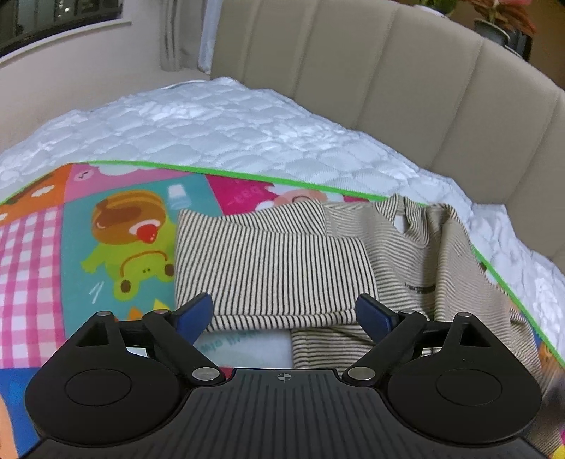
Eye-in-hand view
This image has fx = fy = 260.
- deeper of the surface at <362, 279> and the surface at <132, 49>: The surface at <132, 49>.
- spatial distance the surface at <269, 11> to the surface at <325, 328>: 0.725 meters.
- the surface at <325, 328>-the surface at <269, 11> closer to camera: The surface at <325, 328>.
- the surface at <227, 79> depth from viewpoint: 0.652 meters.
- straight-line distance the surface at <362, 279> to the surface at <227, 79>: 0.689 meters.
